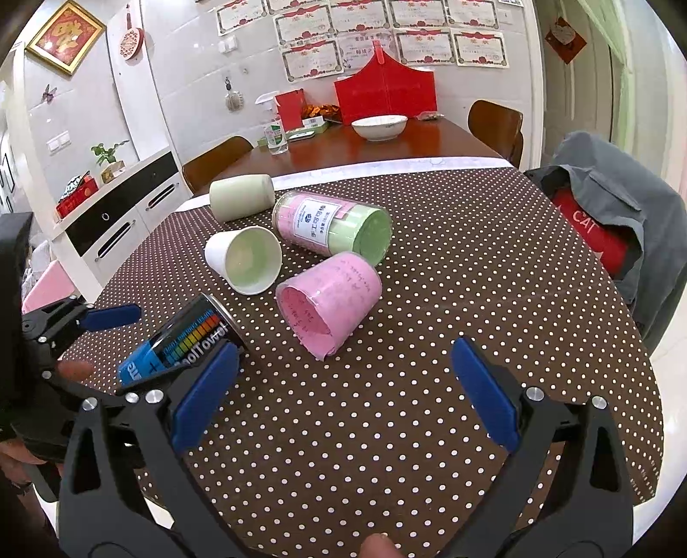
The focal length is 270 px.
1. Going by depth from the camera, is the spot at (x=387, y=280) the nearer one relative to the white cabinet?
Yes.
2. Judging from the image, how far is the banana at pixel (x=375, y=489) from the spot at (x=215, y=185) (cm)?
Can't see any banana.
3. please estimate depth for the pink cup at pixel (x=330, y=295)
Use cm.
About 19 centimetres.
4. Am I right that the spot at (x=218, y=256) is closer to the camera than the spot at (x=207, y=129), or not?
Yes.
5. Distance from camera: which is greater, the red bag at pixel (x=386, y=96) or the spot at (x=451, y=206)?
The red bag at pixel (x=386, y=96).
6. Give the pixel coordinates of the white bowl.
(x=380, y=126)
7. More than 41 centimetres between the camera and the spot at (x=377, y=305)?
No.
